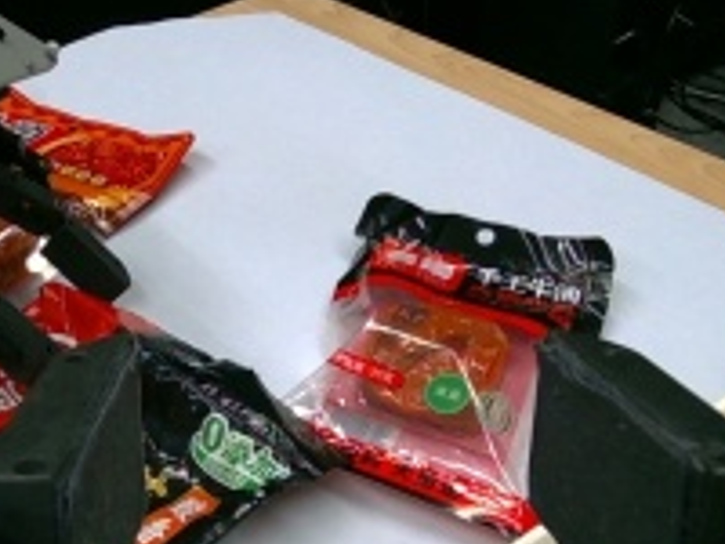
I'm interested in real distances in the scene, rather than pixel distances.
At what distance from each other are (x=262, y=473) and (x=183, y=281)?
0.145 metres

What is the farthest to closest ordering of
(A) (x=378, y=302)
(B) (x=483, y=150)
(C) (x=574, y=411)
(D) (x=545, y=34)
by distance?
(D) (x=545, y=34) → (B) (x=483, y=150) → (A) (x=378, y=302) → (C) (x=574, y=411)

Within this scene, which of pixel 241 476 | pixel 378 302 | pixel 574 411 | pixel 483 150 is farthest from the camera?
pixel 483 150

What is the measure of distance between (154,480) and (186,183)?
0.220 metres

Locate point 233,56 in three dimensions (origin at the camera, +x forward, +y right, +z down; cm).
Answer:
(56.4, -9.2, -15.2)

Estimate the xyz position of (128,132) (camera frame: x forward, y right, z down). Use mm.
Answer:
(468, -141, -84)

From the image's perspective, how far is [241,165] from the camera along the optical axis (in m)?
0.454

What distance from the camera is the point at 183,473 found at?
0.858 ft

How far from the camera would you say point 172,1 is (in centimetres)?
136.4

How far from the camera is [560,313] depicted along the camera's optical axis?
34.6cm

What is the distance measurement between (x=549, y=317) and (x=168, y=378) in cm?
16.1

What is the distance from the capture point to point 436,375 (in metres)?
0.302

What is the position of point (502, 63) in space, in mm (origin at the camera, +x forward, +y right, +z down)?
(1674, 276, -419)

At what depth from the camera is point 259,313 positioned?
1.178ft

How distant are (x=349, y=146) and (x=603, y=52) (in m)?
1.337

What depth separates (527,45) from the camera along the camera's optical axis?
65.07 inches

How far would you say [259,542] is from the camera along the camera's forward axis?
26.7 cm

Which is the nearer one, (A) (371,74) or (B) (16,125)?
(B) (16,125)

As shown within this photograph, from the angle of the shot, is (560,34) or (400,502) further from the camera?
(560,34)

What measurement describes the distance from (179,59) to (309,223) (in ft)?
0.724

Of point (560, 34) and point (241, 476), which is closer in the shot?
point (241, 476)

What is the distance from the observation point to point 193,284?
1.224 feet

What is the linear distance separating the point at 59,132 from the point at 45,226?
0.513 feet
